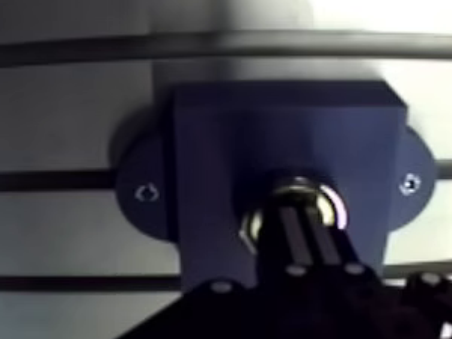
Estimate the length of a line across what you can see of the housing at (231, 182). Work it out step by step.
Actual size ~ 11.7 cm
Endpoints: (116, 194), (433, 163)
Size in pixels = sqrt((433 - 116)**2 + (194 - 163)**2) = 319 px
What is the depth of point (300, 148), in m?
0.182
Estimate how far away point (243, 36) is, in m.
0.192
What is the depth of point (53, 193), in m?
0.217
